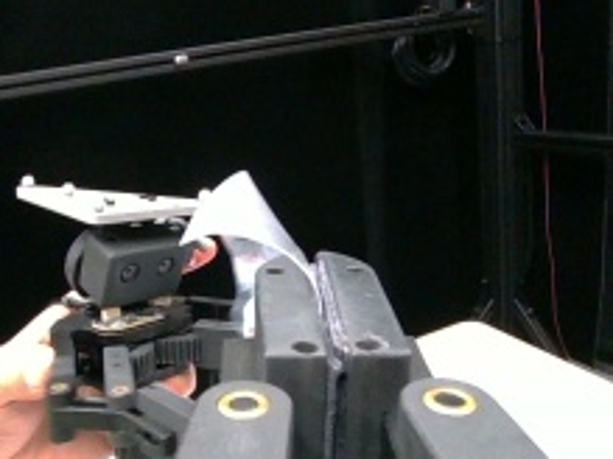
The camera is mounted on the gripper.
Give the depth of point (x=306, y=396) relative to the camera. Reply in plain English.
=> The camera is separated from point (x=306, y=396) by 8.0 centimeters.
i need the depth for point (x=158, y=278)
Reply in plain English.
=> Point (x=158, y=278) is at a depth of 28.2 centimeters.
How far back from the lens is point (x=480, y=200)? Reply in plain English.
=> Looking through the camera, point (x=480, y=200) is about 162.2 centimeters away.
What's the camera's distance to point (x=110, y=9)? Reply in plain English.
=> In this image, the depth of point (x=110, y=9) is roughly 113.1 centimeters.
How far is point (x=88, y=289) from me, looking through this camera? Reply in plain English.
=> Point (x=88, y=289) sits 26.9 centimeters from the camera.
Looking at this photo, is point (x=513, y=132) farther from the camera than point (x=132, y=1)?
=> yes
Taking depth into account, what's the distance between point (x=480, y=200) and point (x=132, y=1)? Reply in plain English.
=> Taking depth into account, point (x=480, y=200) and point (x=132, y=1) are 97.7 centimeters apart.
